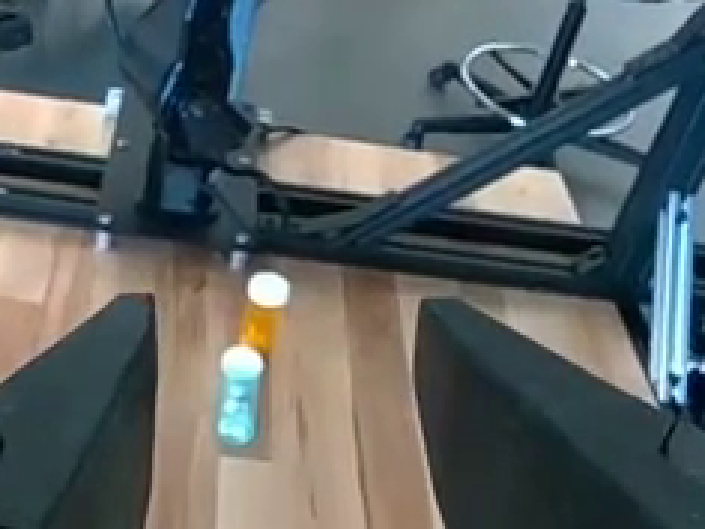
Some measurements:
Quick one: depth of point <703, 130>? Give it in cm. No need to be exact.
Somewhere near 71 cm.

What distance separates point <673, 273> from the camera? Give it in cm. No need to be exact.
It's about 75 cm away.

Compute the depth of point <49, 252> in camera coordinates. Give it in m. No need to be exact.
Depth: 0.71 m.

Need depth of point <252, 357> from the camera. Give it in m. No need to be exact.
The depth is 0.64 m.

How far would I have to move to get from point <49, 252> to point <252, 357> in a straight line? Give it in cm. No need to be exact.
That's roughly 19 cm.

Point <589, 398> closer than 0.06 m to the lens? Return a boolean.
false

